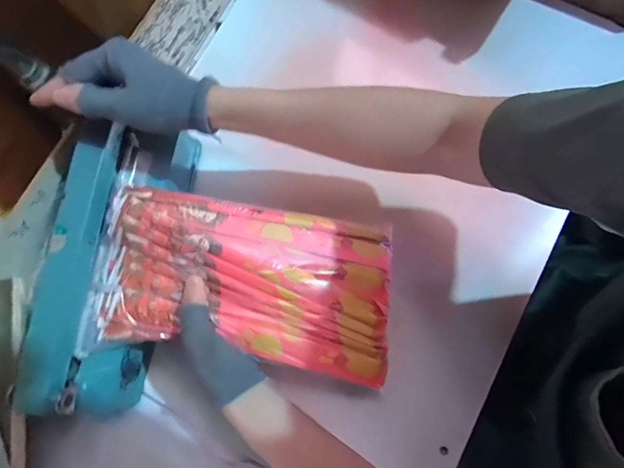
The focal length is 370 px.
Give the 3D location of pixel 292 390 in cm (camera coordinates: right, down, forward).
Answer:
(-2.1, 16.8, 39.4)

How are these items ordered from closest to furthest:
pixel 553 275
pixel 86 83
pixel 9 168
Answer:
pixel 86 83
pixel 553 275
pixel 9 168

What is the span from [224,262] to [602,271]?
46.3 centimetres

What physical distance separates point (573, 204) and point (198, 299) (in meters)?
0.30

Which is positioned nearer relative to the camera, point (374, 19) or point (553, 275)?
point (553, 275)

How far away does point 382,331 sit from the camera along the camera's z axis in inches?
14.36

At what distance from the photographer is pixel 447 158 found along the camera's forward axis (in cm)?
30.4

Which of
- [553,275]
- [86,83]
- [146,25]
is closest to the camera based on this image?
[86,83]

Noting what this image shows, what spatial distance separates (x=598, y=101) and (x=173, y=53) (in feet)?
1.39

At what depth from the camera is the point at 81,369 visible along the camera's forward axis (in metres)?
0.34

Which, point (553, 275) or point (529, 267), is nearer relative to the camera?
point (529, 267)

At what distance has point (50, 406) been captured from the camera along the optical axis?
0.30 metres

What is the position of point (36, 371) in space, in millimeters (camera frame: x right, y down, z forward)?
(-230, 114, 306)

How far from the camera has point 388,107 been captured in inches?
11.95

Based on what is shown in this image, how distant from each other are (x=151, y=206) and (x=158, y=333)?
11.7cm

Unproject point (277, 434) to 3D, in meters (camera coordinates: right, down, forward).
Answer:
(-0.031, 0.183, 0.335)

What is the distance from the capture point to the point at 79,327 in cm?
33.5

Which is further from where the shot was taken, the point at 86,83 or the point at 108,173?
the point at 108,173

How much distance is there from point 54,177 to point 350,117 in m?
0.30

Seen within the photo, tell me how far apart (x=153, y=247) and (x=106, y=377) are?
14.1 centimetres

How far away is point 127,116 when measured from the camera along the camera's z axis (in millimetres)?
293

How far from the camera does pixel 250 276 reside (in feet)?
1.12

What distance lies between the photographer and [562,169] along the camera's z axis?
23.2cm
